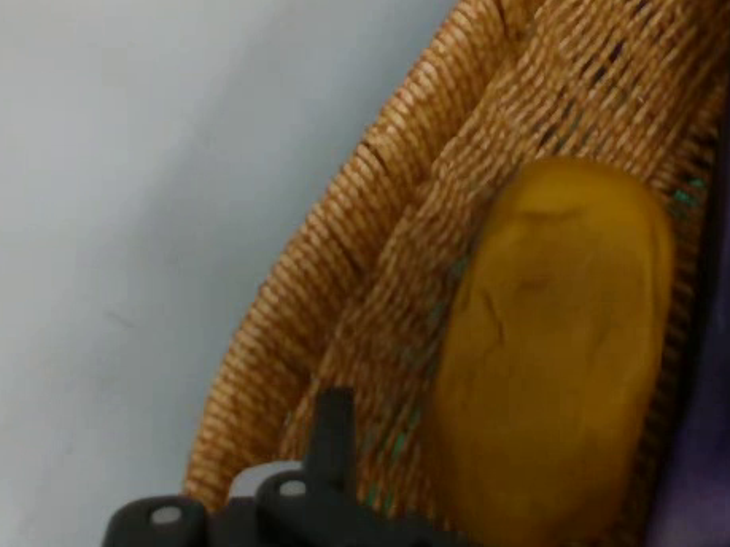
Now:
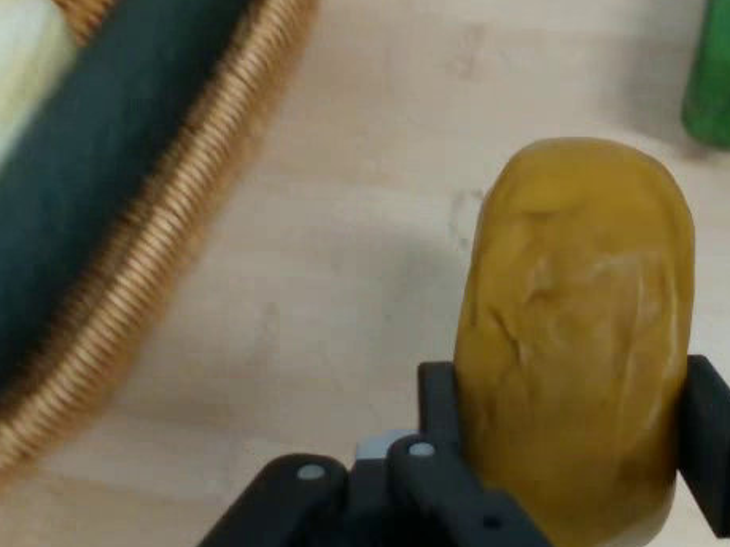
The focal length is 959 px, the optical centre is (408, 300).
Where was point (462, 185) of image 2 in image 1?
out of view
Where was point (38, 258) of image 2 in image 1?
out of view
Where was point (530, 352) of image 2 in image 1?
moved
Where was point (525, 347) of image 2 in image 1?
moved
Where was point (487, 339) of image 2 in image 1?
moved
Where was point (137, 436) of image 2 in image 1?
out of view
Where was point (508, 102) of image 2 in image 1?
out of view
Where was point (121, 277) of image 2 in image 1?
out of view
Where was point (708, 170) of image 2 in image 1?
out of view
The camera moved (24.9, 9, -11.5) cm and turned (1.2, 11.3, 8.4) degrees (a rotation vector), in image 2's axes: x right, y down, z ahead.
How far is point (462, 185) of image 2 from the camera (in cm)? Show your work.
In image 1: out of view, so can't triangulate
Depth by eye ~ 34.4 cm
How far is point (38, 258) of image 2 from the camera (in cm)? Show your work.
In image 1: out of view, so can't triangulate
Depth by eye ~ 28.4 cm
